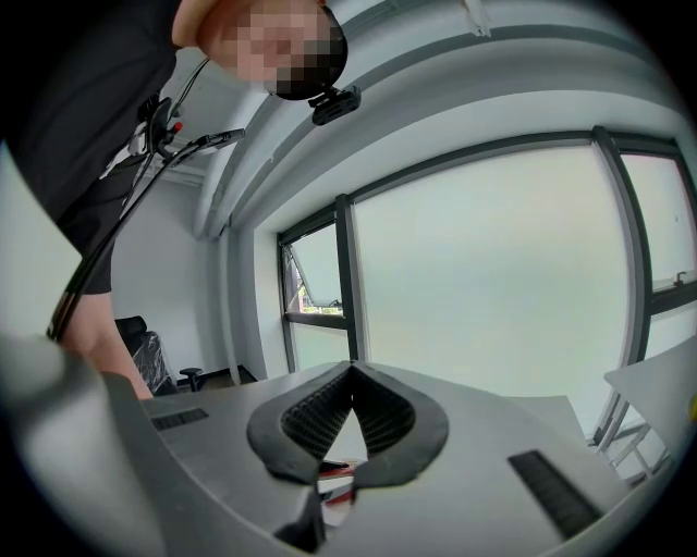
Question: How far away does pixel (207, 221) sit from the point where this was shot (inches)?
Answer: 64.2

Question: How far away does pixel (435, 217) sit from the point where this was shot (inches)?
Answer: 30.7

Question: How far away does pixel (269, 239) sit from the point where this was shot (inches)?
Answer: 60.5

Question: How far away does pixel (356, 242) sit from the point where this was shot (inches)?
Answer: 42.3

